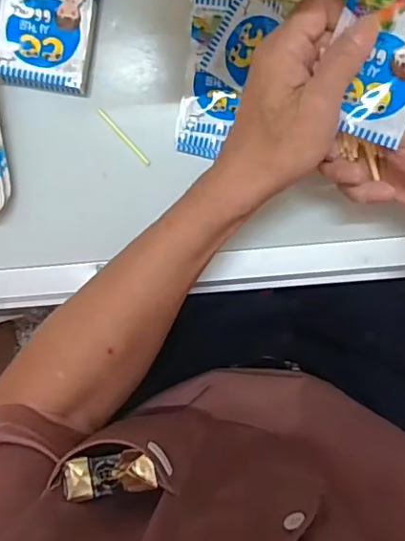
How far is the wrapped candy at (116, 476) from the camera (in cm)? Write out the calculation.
Edge pixels: (61, 483), (157, 467)
Real size ≈ 5.2 cm
Apparent size = √((157 - 61)² + (483 - 467)²) = 97 px
Focal length ≈ 550 px
Distance = focal length × real size / apparent size = 550 × 5.2 / 97 = 29.5 cm
